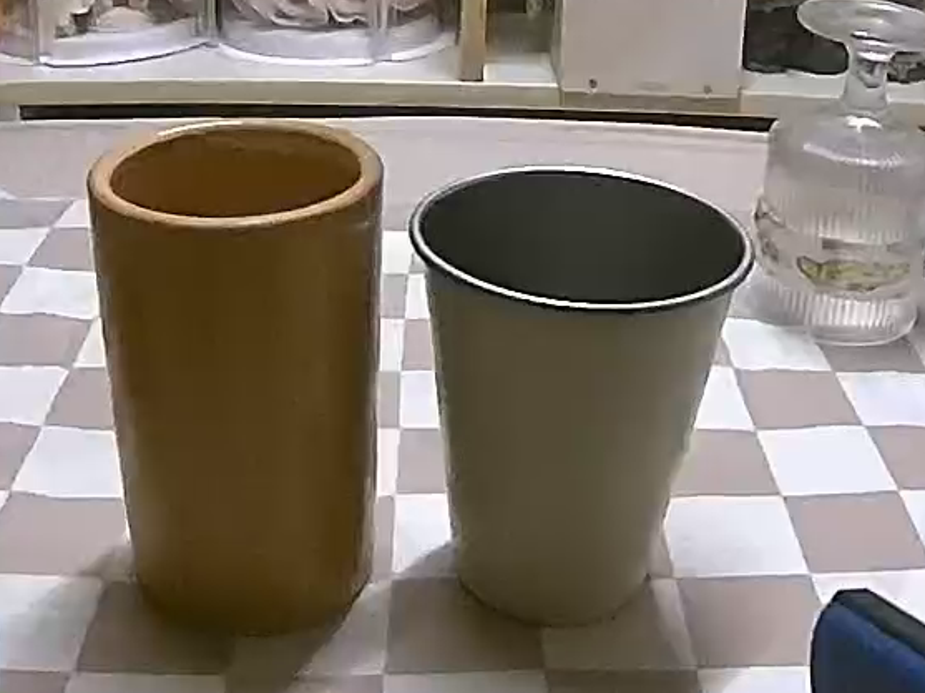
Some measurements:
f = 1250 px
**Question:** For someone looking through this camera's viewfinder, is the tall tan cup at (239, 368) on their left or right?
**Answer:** left

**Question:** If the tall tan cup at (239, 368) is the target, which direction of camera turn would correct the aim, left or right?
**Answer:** left

